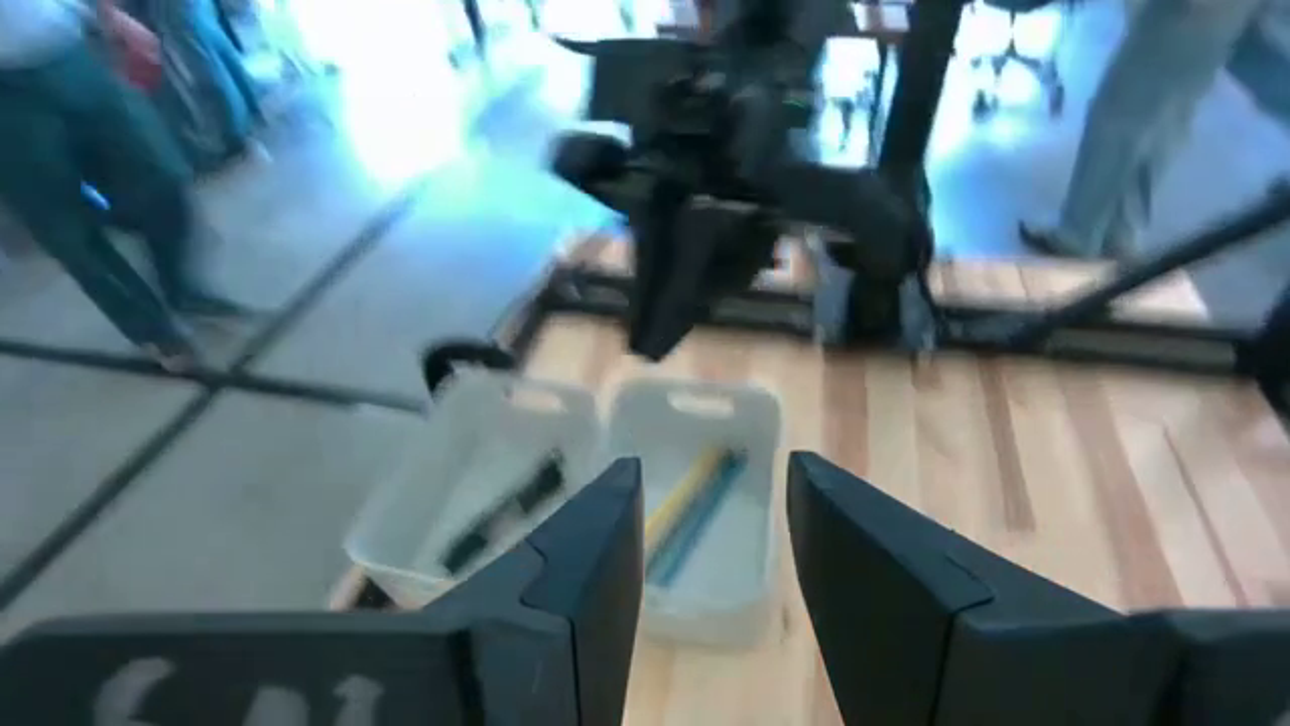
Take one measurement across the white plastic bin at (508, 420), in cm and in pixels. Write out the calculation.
Real size ≈ 21.1 cm
Edge pixels: (372, 578), (565, 386)
Size in pixels = √((565 − 372)² + (578 − 386)²) = 272 px
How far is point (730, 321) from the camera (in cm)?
72.3
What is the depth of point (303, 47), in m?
4.124
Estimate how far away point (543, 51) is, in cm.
428.5
